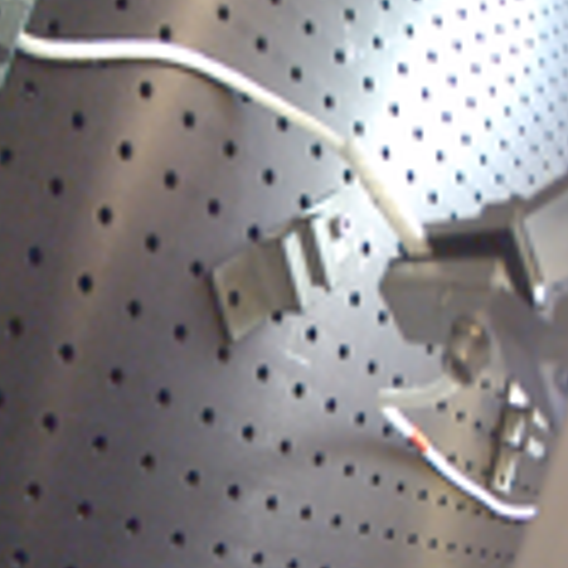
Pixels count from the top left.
<question>Any idea how far pixel [254, 551] is from pixel [50, 123]?
A: 374 mm B: 194 mm</question>
<answer>B</answer>
<question>Identify the one closer to the camera: pixel [50, 123] or pixel [517, 473].
A: pixel [517, 473] B: pixel [50, 123]</question>
<answer>B</answer>
<question>distance from camera to pixel [322, 50]?
A: 289 mm B: 170 mm C: 100 mm</question>
<answer>A</answer>
<question>Pixel [21, 172] — depth?
A: 108 mm B: 201 mm C: 59 mm</question>
<answer>B</answer>
<question>Which is closest to the camera between pixel [259, 536] and pixel [94, 152]?
A: pixel [94, 152] B: pixel [259, 536]</question>
<answer>A</answer>
